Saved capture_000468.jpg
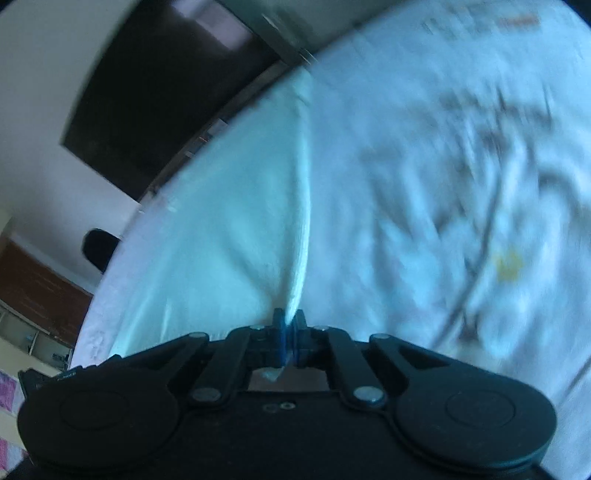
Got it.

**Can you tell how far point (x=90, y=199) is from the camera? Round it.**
around 1.77 meters

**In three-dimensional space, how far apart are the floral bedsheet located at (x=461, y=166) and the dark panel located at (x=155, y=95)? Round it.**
around 1.25 meters

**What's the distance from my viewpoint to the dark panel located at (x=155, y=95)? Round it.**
around 0.96 meters

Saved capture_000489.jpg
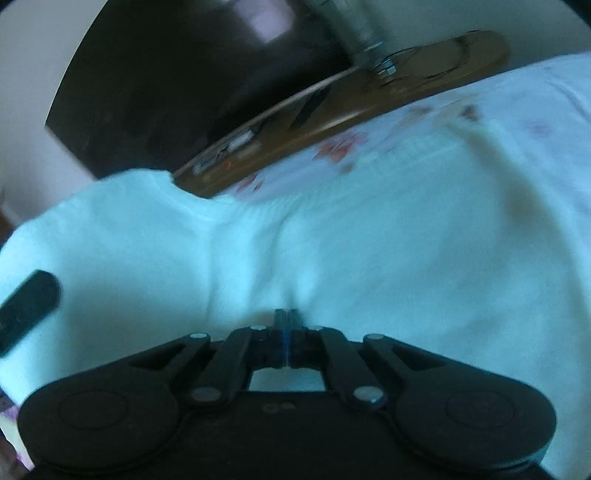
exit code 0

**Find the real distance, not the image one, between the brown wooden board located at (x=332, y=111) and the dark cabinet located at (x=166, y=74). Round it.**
around 0.53 meters

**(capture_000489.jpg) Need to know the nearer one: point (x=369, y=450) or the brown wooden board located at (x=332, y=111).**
point (x=369, y=450)

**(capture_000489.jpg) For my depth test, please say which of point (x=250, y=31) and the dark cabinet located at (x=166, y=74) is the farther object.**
the dark cabinet located at (x=166, y=74)

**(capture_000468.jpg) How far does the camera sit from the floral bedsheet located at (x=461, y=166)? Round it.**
around 0.13 meters

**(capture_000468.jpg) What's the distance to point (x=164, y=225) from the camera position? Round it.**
around 0.49 meters

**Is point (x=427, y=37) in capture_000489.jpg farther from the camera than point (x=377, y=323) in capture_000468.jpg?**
yes

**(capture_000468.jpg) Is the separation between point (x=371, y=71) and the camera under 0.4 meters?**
yes

